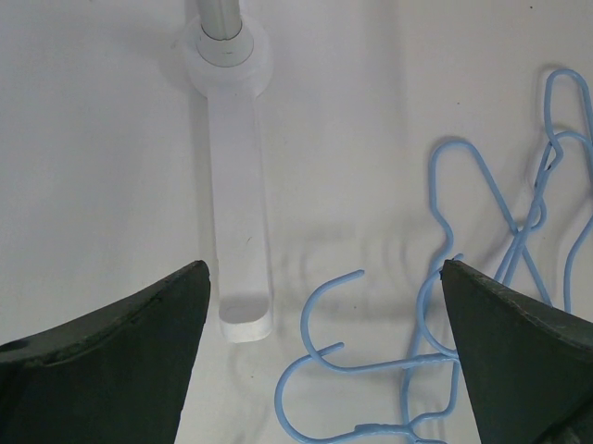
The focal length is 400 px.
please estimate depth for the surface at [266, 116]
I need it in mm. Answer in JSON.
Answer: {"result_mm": 280}
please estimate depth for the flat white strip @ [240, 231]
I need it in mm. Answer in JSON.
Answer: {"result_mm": 242}
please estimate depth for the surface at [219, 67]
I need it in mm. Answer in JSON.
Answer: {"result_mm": 255}
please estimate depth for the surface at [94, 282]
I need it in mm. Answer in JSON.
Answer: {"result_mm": 258}
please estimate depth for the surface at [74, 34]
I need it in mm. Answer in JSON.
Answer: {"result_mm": 295}
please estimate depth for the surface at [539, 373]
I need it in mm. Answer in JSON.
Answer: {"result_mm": 77}
